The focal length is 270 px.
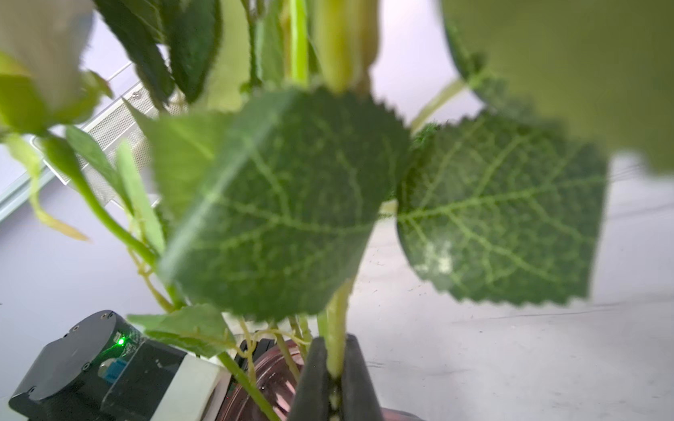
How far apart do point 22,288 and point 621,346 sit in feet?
2.869

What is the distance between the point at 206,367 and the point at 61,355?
13.7cm

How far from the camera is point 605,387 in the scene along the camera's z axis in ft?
0.810

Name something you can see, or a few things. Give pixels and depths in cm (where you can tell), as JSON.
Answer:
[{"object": "green stem", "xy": [336, 317], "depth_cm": 8.1}, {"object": "leaves", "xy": [284, 212]}, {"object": "vase", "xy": [268, 379]}]

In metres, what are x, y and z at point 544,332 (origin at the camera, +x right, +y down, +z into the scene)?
(0.216, 0.118, 0.291)

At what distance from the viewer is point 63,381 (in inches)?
6.89

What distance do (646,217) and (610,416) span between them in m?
0.202

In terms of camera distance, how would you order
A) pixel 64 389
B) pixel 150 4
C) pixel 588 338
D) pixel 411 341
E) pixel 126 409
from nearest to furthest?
pixel 150 4, pixel 126 409, pixel 64 389, pixel 588 338, pixel 411 341

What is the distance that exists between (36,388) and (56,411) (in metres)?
0.019

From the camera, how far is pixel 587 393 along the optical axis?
25.1 centimetres

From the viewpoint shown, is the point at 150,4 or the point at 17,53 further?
the point at 150,4

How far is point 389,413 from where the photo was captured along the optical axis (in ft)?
0.797

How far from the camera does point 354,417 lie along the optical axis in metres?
0.064

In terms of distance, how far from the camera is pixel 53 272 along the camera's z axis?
52.0 centimetres

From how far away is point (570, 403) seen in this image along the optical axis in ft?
0.828

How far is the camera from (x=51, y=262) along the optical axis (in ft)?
1.687

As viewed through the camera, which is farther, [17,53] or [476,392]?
[476,392]

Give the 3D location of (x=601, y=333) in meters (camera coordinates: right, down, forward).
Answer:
(0.252, 0.109, 0.269)
